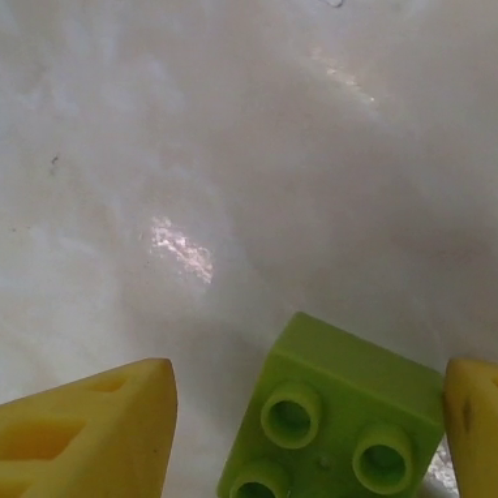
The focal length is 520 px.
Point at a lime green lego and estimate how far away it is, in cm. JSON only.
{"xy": [339, 415], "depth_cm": 8.5}
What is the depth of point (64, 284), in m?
0.116
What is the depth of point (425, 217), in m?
0.098
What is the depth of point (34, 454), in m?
0.071
